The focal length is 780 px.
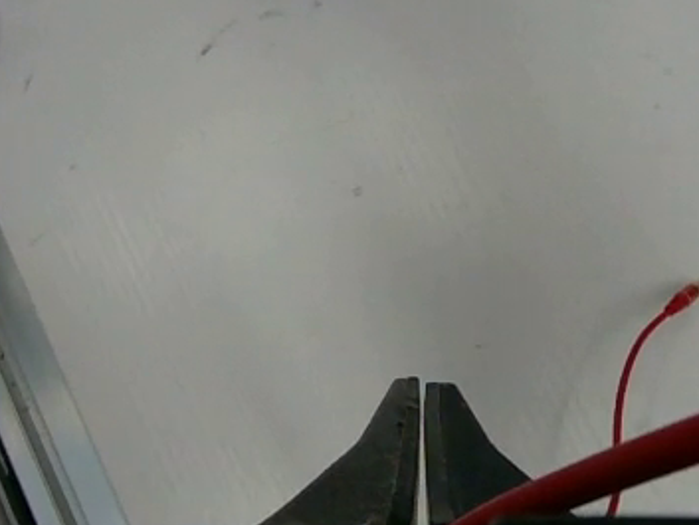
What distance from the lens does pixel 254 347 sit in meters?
0.338

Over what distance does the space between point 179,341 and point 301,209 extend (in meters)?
0.077

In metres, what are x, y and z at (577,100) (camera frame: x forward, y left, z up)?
(0.349, -0.105, 0.075)

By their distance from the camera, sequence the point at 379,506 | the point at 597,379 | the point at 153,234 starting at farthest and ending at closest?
1. the point at 153,234
2. the point at 597,379
3. the point at 379,506

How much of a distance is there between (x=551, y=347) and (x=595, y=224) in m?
0.059

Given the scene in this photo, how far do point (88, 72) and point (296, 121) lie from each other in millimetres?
98

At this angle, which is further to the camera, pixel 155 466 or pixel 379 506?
pixel 155 466

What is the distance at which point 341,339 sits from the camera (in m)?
0.336

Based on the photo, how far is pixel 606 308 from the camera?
0.332 meters

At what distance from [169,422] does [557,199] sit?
193mm

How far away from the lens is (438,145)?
1.145ft

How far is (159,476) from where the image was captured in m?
0.331

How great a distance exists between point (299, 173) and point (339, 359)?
0.084m

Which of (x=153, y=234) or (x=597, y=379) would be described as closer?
(x=597, y=379)

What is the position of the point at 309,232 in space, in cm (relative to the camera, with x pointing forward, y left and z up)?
(34.5, 1.7, 1.3)

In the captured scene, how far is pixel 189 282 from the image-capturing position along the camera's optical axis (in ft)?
1.131

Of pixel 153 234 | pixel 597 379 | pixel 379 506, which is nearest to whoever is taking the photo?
pixel 379 506

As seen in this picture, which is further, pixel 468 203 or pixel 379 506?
pixel 468 203

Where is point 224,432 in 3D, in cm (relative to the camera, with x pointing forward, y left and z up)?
(33.3, 5.1, -7.1)

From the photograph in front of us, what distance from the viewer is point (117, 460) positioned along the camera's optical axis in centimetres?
33.3

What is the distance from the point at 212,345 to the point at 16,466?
0.093m

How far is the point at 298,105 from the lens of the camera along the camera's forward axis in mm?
356

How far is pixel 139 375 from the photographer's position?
339mm
